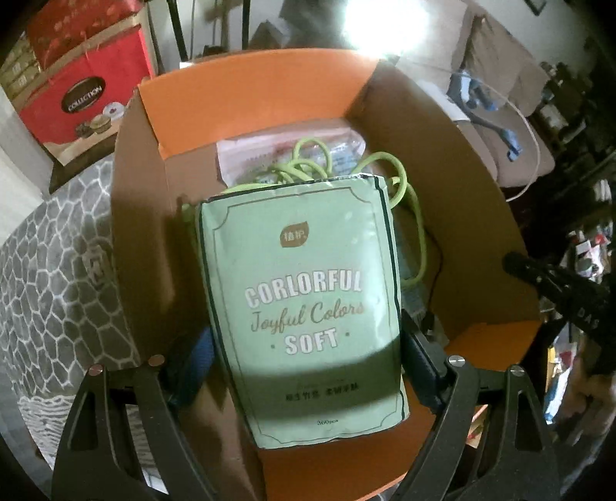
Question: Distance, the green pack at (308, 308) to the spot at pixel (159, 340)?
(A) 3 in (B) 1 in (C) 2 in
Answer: (A) 3 in

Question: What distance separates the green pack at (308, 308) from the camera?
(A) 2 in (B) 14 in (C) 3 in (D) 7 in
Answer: (C) 3 in

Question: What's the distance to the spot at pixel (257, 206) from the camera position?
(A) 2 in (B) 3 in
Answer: (B) 3 in

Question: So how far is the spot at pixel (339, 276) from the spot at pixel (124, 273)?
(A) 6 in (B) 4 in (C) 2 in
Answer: (B) 4 in

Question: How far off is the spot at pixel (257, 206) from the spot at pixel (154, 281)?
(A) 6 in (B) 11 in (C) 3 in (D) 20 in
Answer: (C) 3 in

